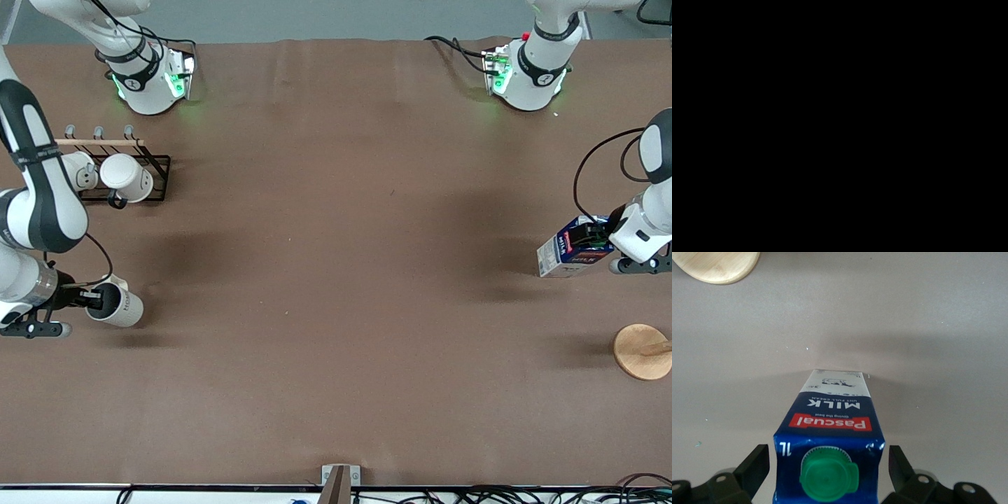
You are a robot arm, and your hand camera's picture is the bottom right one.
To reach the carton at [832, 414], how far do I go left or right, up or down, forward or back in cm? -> right by 0.3, up by 3.5 and forward by 0.1
